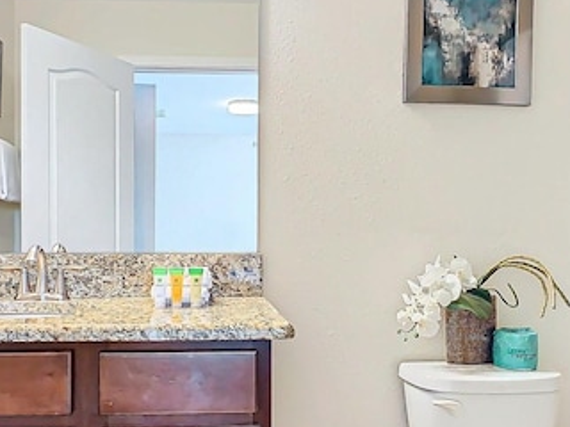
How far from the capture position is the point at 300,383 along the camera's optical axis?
1885 millimetres

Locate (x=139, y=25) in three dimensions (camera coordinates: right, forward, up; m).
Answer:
(-0.42, 1.88, 0.54)

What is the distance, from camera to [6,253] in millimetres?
1781

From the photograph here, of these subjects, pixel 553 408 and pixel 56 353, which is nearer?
pixel 56 353

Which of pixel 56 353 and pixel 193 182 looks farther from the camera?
pixel 193 182

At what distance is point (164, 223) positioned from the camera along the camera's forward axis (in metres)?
1.85

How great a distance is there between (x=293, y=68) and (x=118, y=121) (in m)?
0.53

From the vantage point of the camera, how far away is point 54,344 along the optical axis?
4.13 ft

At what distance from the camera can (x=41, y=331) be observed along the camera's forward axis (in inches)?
48.1

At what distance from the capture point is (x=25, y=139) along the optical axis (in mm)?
1822

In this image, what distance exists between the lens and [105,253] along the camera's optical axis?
71.6 inches

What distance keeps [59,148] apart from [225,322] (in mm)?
844

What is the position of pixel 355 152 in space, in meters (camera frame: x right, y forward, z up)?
(0.20, 1.93, 0.18)

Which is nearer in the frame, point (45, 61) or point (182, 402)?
point (182, 402)

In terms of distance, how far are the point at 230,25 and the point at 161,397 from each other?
3.65 feet

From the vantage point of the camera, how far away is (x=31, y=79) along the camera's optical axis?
1834 mm

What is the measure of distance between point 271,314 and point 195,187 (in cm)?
52

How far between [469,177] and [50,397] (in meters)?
1.33

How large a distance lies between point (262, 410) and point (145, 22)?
117cm

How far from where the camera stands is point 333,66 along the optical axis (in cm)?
193

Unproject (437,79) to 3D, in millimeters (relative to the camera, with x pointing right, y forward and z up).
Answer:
(436, 1955, 387)
